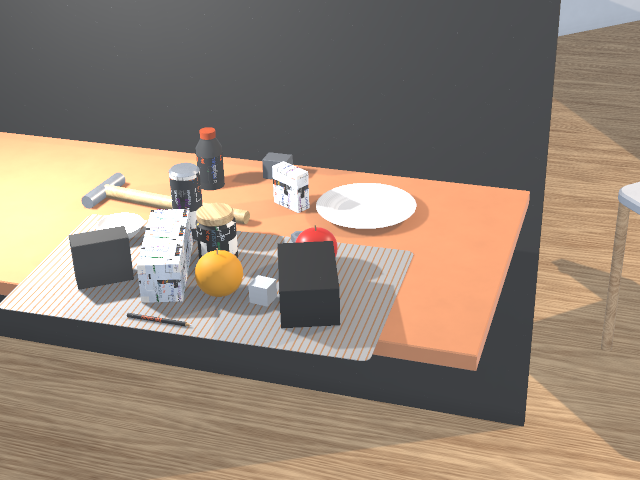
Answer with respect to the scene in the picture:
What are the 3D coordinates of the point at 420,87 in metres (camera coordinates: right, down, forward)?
(0.207, -0.314, 2.176)

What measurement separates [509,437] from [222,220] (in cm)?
106.2

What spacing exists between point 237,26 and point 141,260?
0.748 meters

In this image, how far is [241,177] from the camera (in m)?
2.100

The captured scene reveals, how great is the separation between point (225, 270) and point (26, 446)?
107.4cm

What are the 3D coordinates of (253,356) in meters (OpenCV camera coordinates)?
(-0.167, 0.292, 2.655)

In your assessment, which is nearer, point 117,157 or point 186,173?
point 186,173

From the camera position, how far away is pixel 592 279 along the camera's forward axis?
10.087 feet

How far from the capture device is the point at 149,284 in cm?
168.2

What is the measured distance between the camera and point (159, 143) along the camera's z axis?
7.998 ft

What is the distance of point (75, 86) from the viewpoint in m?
2.434

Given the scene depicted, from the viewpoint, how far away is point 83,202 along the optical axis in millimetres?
1996

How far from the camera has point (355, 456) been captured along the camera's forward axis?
2.425 metres

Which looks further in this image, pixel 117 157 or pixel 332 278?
pixel 117 157

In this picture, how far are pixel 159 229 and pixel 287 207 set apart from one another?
11.71 inches

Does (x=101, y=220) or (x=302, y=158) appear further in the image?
(x=302, y=158)

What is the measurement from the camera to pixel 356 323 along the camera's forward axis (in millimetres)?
1631
